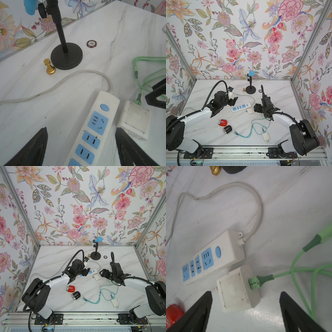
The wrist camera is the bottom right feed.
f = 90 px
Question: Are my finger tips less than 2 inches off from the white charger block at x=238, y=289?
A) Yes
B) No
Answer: A) Yes

